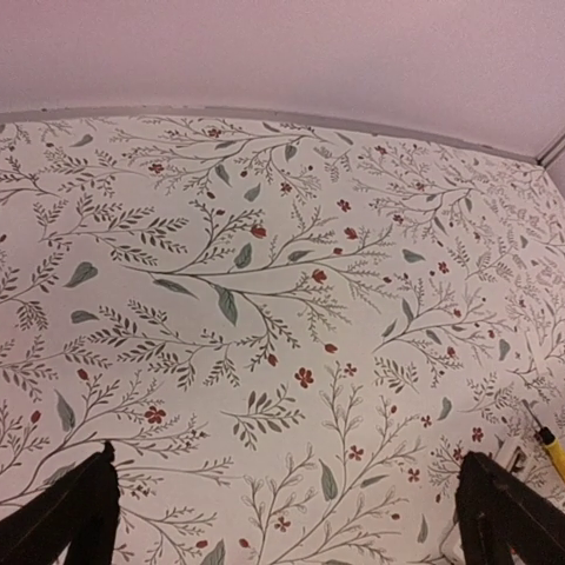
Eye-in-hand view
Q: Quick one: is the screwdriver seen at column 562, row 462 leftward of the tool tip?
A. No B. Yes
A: A
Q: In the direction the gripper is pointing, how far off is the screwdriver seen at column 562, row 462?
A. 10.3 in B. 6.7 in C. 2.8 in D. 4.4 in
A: B
